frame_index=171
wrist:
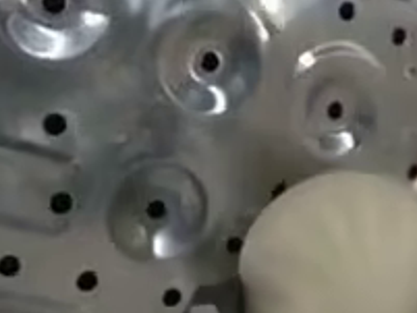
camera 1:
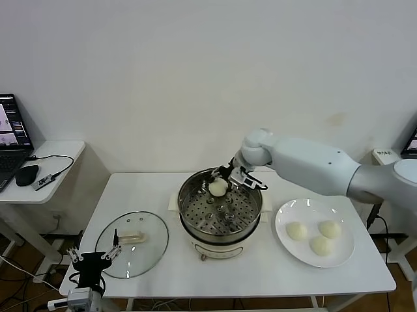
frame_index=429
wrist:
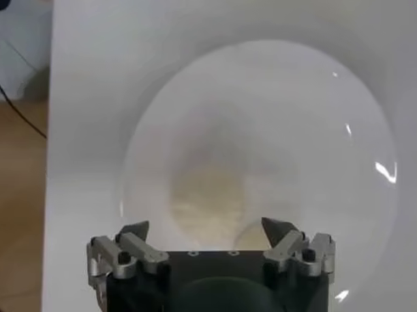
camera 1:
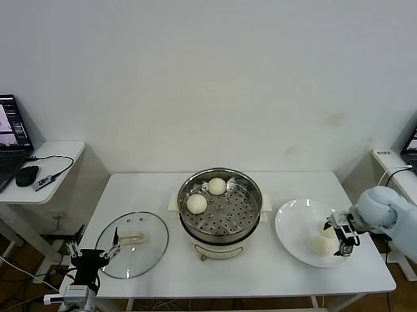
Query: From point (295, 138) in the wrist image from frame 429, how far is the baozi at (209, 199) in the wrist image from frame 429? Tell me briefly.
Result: About 12.1 centimeters.
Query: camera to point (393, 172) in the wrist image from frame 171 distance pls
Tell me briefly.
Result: Around 25.8 centimeters.
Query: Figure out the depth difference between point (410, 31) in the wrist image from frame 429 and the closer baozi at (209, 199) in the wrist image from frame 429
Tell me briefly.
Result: 4.7 centimeters more distance.
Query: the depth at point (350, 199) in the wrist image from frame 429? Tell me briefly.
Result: Around 34.0 centimeters.
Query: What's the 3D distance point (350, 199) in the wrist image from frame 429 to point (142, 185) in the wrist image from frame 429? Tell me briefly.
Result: Around 24.4 centimeters.
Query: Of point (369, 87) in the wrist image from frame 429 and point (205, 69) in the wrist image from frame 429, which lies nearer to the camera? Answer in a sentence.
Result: Pretty sure it's point (205, 69) in the wrist image from frame 429.
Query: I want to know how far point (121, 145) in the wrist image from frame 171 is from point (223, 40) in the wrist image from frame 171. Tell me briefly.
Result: ~4.8 centimeters
